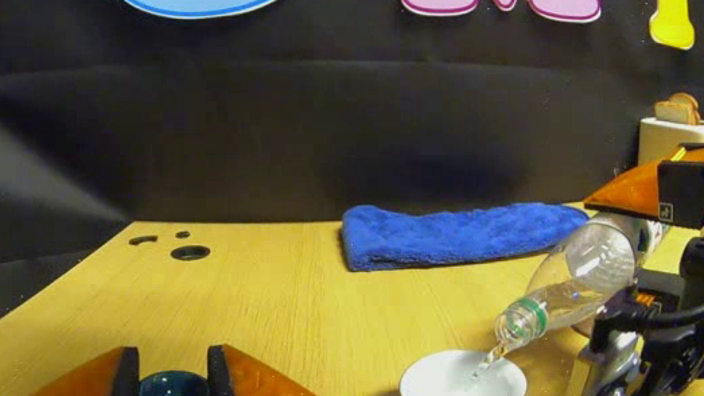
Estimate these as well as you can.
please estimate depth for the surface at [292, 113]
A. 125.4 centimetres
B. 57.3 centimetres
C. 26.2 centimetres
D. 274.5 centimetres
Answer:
B
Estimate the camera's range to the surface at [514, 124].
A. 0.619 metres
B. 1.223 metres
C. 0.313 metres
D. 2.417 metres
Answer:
A
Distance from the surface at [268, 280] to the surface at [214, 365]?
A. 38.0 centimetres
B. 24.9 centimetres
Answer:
A
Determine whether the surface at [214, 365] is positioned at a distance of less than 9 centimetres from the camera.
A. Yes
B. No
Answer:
B
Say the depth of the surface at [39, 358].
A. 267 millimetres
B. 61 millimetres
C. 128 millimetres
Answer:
A
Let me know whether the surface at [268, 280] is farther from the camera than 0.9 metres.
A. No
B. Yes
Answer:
A
